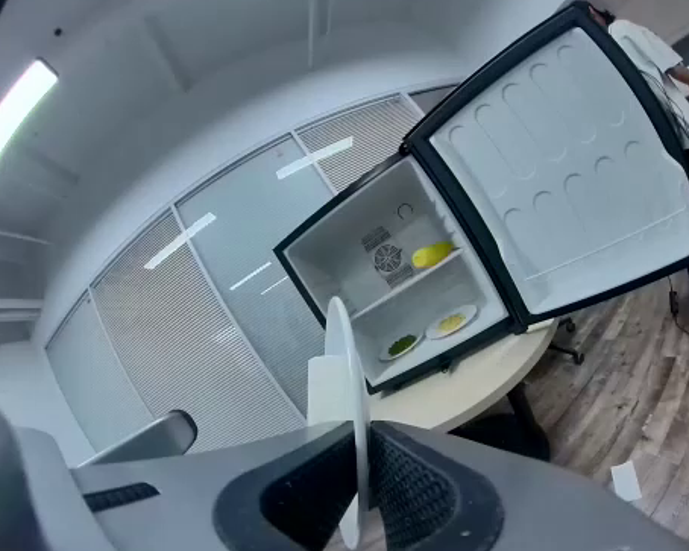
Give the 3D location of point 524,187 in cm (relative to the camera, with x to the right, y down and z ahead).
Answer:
(29.4, -15.9, 31.4)

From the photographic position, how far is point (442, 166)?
0.392m

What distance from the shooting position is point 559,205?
0.282 m

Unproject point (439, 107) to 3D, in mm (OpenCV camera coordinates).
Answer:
(161, -309, 354)

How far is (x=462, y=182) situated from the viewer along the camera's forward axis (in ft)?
1.259

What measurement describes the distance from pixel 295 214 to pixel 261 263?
0.423 metres

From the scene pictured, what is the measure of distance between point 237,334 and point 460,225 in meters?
1.569

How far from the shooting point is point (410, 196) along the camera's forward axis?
651 mm

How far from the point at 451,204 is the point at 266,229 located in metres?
1.463

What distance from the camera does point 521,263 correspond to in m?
0.346

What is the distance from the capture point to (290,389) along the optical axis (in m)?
1.492

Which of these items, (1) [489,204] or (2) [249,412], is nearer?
(1) [489,204]

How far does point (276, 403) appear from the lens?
1.473m

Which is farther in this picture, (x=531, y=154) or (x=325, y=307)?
(x=325, y=307)

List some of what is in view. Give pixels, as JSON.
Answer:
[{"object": "plate", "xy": [358, 403]}]

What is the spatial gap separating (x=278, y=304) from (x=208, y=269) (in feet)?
1.968

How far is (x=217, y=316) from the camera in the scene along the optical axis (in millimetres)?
1544

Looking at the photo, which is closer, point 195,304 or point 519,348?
point 519,348
